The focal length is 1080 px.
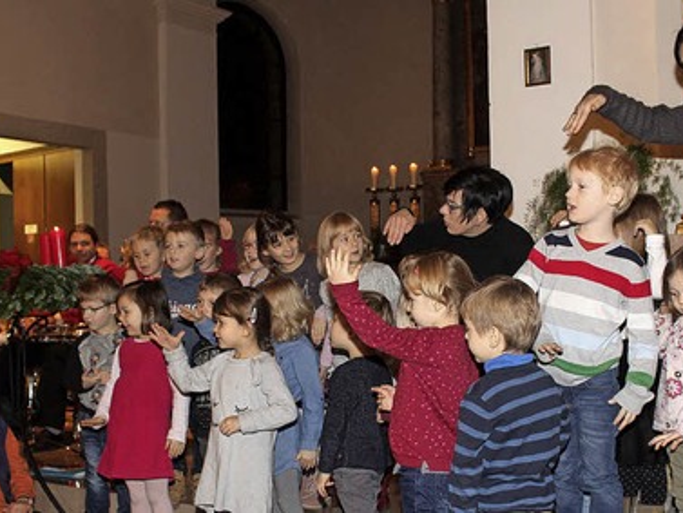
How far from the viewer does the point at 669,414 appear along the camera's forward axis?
12.6 ft

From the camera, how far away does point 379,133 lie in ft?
57.4

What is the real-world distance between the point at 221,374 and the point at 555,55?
10.3ft

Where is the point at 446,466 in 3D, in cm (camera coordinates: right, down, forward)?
(37, 74, 378)

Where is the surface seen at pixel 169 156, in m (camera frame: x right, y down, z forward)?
(-2.03, -1.18, 12.84)

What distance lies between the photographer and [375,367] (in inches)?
174

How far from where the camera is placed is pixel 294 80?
17111mm

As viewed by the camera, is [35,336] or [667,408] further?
[35,336]

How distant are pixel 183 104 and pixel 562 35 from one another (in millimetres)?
7401

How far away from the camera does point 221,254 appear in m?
6.62

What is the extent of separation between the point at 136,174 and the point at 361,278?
324 inches

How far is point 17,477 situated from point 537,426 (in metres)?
2.85

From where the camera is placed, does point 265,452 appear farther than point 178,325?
No

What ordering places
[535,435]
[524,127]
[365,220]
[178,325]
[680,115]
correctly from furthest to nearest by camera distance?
[365,220] > [524,127] > [178,325] > [680,115] > [535,435]

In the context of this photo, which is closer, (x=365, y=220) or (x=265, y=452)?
(x=265, y=452)

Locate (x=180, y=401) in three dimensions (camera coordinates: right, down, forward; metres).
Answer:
(-0.71, 0.64, 4.81)

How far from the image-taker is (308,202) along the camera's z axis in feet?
56.4

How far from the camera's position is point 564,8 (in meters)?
6.42

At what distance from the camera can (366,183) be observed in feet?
57.2

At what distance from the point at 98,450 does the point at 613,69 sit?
141 inches

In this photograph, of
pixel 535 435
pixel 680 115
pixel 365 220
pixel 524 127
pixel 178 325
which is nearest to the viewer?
pixel 535 435

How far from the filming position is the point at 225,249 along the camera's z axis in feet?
22.5

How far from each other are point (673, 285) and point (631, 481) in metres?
0.96
